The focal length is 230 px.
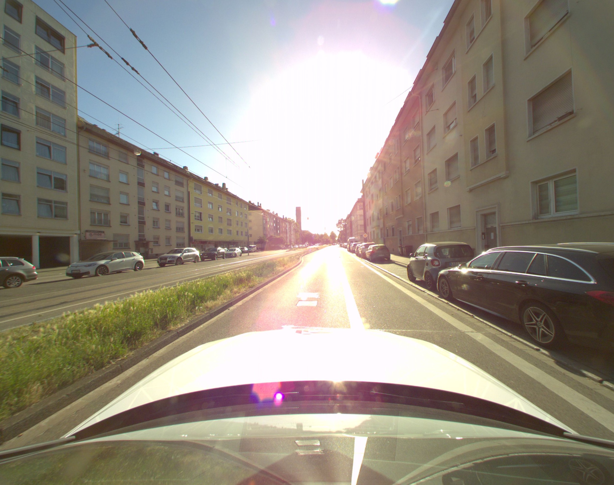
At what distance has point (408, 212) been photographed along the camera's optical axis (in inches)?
918

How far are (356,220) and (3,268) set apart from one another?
2871 inches

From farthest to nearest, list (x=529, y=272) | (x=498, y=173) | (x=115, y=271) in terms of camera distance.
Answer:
(x=115, y=271) > (x=498, y=173) > (x=529, y=272)

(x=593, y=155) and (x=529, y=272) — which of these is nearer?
(x=529, y=272)

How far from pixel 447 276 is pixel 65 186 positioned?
113 ft

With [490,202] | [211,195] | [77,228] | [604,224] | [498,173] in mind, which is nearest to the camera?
[604,224]

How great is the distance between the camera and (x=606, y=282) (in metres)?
2.75

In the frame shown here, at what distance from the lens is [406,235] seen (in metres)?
23.8

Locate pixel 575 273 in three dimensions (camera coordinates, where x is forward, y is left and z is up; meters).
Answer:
(3.07, -3.54, -0.43)

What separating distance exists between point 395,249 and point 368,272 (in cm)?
1793

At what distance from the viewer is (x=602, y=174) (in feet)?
21.0

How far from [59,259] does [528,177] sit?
127 ft

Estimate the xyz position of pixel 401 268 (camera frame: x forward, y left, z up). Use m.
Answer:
(13.76, -5.43, -1.62)

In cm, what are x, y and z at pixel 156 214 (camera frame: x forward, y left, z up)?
(3588, 2416, 407)

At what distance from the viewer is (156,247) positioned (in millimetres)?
35662

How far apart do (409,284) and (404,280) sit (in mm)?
814

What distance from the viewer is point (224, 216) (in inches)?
2282

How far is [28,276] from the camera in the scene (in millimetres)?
11132

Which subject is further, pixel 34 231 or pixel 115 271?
pixel 34 231

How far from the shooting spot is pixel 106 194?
92.4 ft

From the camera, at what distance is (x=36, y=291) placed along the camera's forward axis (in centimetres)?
907

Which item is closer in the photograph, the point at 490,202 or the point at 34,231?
the point at 490,202

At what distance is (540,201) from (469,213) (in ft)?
13.6
